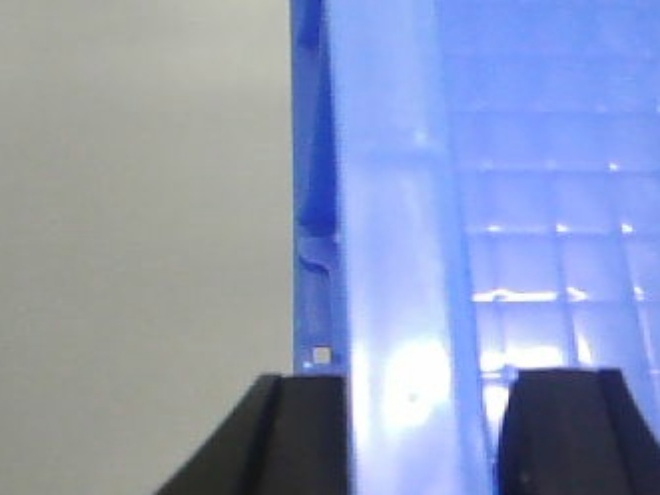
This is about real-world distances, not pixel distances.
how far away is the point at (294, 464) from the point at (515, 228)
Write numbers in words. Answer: eight inches
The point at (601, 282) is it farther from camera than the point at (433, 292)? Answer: yes
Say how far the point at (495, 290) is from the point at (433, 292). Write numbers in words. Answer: nine inches
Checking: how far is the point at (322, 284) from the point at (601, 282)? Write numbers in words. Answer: four inches
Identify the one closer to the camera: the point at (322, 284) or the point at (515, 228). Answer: the point at (515, 228)
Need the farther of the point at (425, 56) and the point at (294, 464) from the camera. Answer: the point at (425, 56)
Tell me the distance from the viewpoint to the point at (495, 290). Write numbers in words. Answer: thirteen inches
